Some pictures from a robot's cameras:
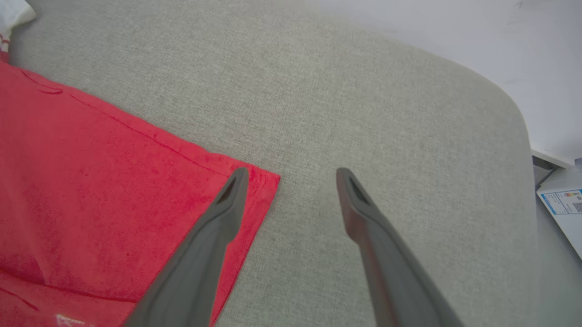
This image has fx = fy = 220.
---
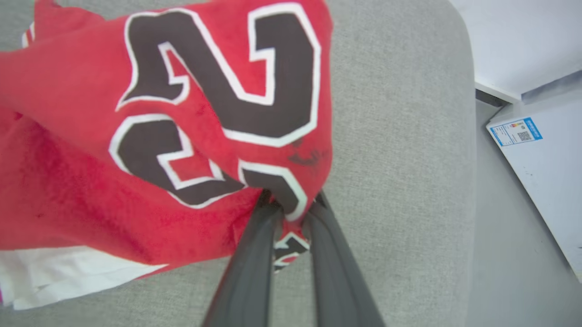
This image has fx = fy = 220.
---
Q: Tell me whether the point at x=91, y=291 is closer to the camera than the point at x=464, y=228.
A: yep
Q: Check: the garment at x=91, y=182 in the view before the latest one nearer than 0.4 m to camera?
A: yep
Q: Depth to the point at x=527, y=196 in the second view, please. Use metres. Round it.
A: around 0.70 m
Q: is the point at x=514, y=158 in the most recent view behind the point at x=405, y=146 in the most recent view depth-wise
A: yep
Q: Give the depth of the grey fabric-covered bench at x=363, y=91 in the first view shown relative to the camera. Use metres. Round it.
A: around 0.23 m
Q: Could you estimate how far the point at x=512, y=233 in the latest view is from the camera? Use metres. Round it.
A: around 0.66 m
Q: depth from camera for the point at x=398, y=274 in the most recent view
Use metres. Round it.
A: around 0.18 m
